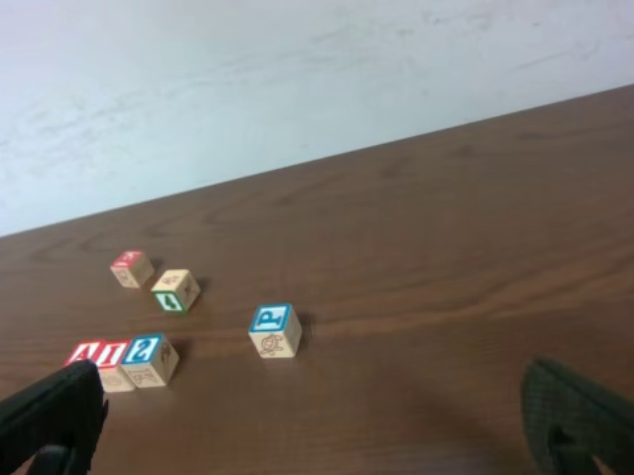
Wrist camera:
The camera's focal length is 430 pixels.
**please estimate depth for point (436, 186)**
47.9 cm

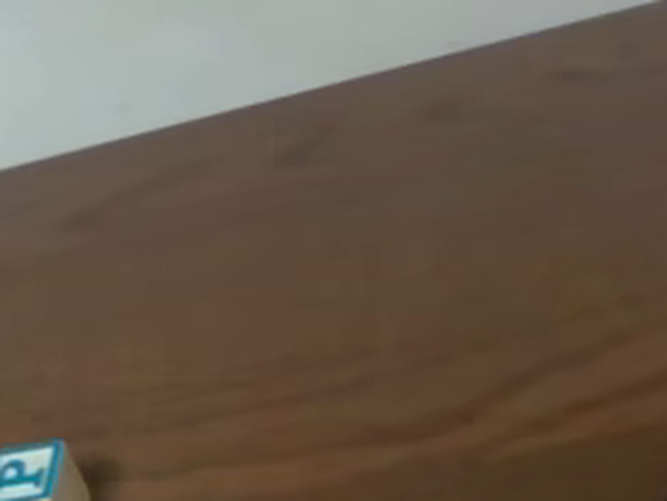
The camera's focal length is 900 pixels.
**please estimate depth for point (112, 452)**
36.3 cm

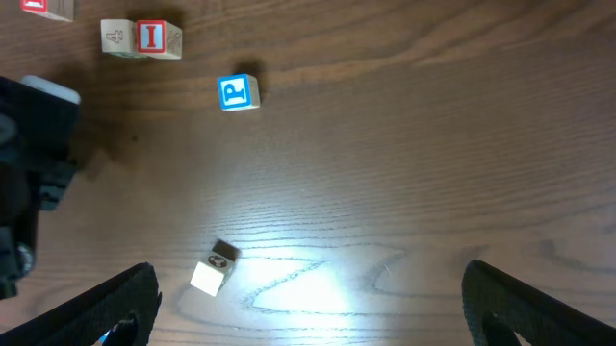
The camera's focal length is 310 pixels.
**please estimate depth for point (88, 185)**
36.7 cm

